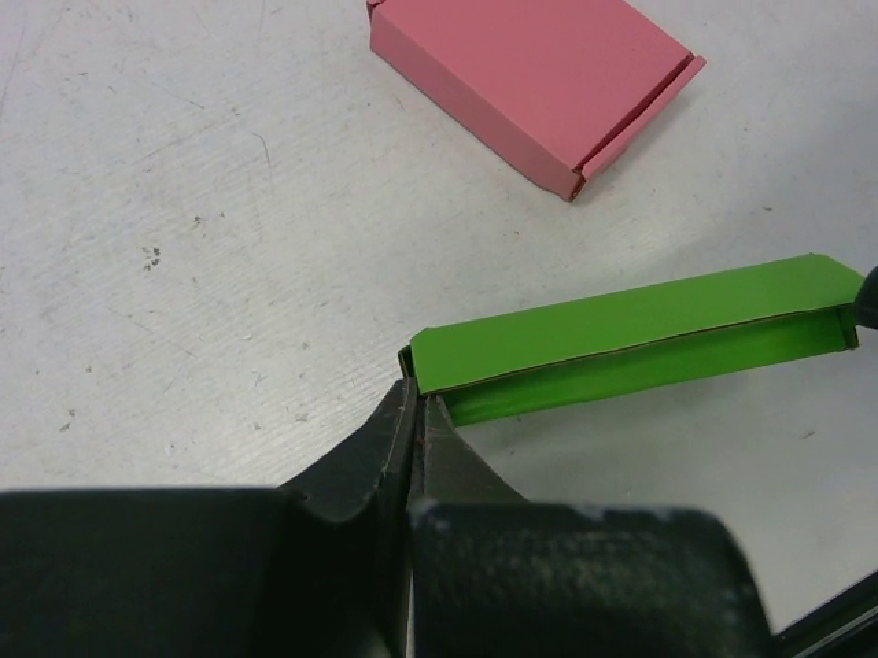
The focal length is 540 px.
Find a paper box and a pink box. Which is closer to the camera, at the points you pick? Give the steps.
Paper box: at (638, 339), depth ≈ 14.1 cm
Pink box: at (556, 81), depth ≈ 23.2 cm
Depths: 14.1 < 23.2
Answer: paper box
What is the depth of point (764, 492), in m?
0.219
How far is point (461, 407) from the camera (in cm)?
15.3
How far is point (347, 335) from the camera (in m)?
0.236
